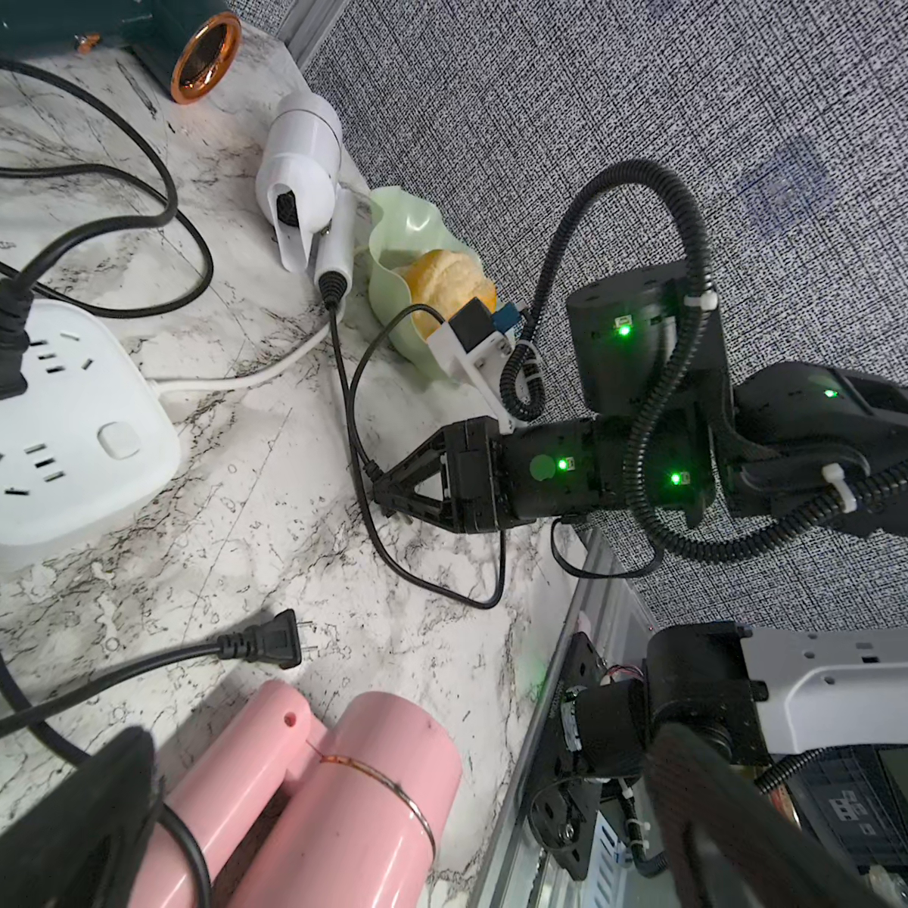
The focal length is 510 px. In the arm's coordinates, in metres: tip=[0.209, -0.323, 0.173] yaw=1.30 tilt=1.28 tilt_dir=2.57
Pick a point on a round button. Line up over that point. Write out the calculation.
Round button: at (119, 440)
Spot straight below the gripper: (81, 827)
Offset right in the image ≈ -0.043 m (measured in the arm's xy plane; from this camera angle, the point appears right of the landing spot)
Offset up in the image ≈ 0.127 m
Image right, in the arm's axes = (cos(yaw), sin(yaw)) = (cos(1.30), sin(1.30)) = (0.267, 0.964)
Image up, in the arm's axes = (-sin(yaw), cos(yaw)) = (-0.964, 0.267)
Move = offset right × image right + offset up × image up = -0.043 × (0.267, 0.964) + 0.127 × (-0.964, 0.267) = (-0.134, -0.008) m
Target = tip + move = (0.209, -0.323) + (-0.134, -0.008) = (0.075, -0.331) m
Length of the move = √((-0.134)² + (-0.008)²) = 0.134 m
Lined up before the move (within 0.02 m)? 0.134 ≥ 0.02, so no
